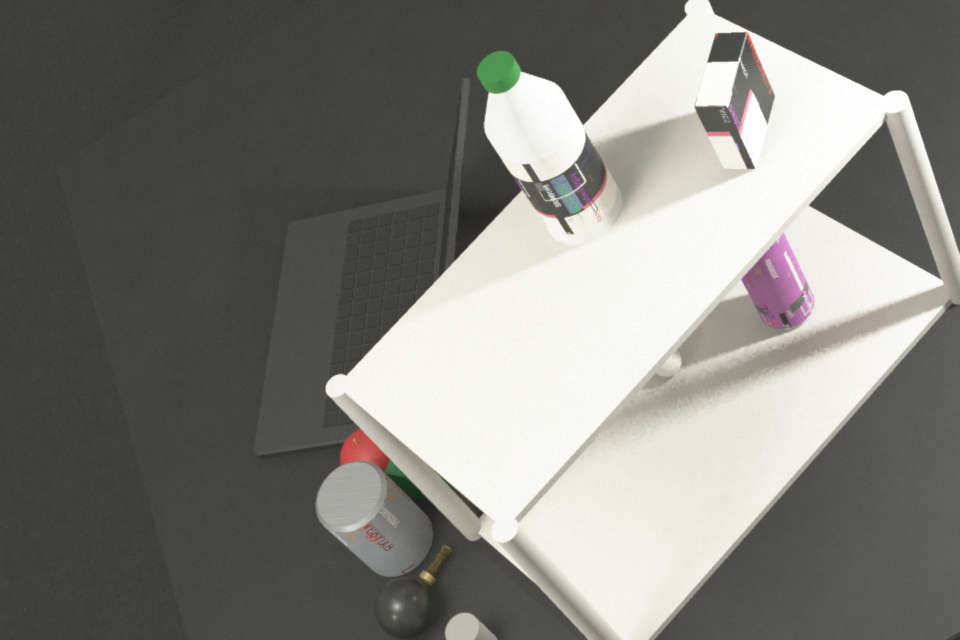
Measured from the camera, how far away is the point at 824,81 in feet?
4.418

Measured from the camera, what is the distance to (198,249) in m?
1.966

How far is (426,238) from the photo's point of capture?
5.938 feet

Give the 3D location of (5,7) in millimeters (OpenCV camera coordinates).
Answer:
(-1114, -734, 3930)

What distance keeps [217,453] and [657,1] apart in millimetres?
697

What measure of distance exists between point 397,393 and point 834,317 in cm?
44.8

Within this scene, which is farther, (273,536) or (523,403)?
(273,536)

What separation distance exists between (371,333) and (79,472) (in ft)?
4.718

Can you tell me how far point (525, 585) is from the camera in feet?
5.081

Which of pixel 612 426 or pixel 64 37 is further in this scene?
pixel 64 37

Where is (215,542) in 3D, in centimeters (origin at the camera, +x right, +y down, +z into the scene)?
(-27.2, 22.9, 172.4)

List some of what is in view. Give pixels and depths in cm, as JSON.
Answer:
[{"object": "bolt", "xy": [435, 566], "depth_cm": 158.7}, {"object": "bottle", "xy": [548, 152], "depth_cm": 126.8}]

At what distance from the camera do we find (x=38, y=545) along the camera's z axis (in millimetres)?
2990

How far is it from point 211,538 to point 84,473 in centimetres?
138.2

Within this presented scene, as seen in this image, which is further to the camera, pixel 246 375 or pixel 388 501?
pixel 246 375

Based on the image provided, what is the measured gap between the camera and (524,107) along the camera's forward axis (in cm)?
124.6

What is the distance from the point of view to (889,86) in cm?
168.2

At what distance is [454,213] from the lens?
1.592 m
